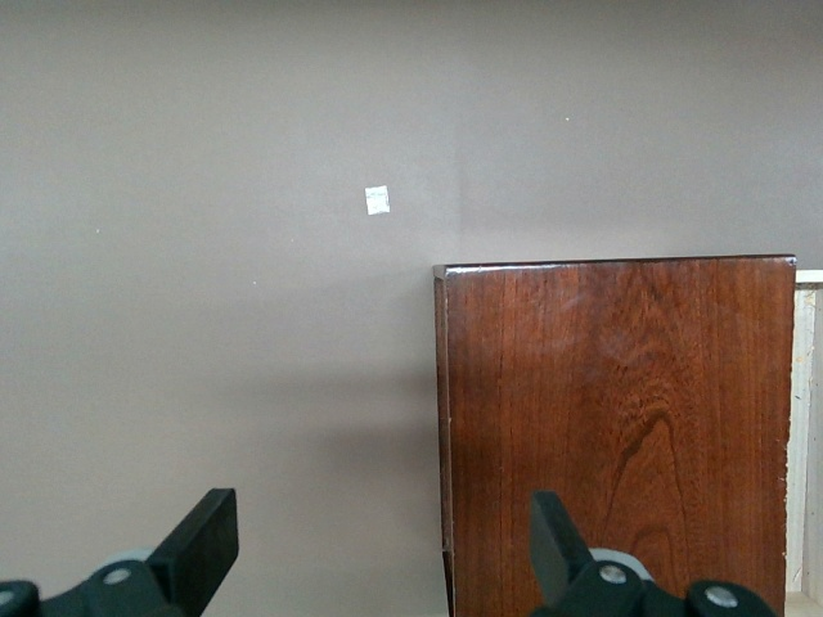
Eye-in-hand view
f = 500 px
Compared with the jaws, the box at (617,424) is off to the right.
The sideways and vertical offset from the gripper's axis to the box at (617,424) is 160 mm right and 37 mm down.
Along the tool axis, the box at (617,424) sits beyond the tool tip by 201 mm.
